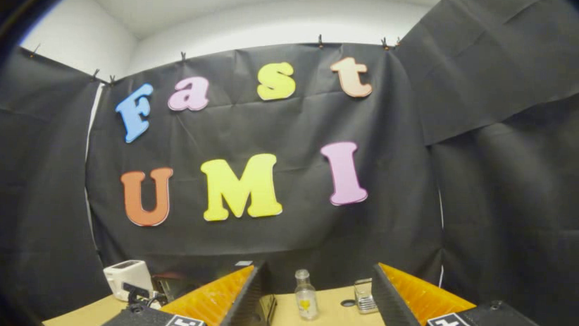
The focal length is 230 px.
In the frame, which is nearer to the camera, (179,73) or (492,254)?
(492,254)

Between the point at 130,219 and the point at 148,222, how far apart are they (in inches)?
5.07

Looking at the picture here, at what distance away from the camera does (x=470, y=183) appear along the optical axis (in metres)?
0.636

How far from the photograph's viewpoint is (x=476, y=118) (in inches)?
22.63

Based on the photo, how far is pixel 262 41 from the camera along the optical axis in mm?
1222

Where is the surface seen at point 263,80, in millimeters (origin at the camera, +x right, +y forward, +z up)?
(-143, 1123, 493)

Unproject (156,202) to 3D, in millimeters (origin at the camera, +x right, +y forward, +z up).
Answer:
(-648, 936, -196)

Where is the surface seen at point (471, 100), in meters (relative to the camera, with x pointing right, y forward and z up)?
(0.643, 0.588, 0.277)

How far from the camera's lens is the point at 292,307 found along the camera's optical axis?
64.2 centimetres

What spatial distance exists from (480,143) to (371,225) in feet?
1.978

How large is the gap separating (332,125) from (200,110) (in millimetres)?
662

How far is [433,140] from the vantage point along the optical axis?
865 mm

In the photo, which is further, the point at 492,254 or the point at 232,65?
the point at 232,65

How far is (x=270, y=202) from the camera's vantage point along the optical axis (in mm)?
976

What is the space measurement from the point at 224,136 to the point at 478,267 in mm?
1270

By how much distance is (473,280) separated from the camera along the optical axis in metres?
0.524

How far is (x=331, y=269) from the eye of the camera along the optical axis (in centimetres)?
87.7

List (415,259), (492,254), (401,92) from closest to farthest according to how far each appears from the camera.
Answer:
(492,254), (415,259), (401,92)

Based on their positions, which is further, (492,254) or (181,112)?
(181,112)

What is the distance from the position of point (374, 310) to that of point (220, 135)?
1030mm

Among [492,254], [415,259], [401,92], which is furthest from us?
[401,92]

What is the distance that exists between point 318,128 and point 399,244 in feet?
2.343

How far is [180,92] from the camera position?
42.48 inches
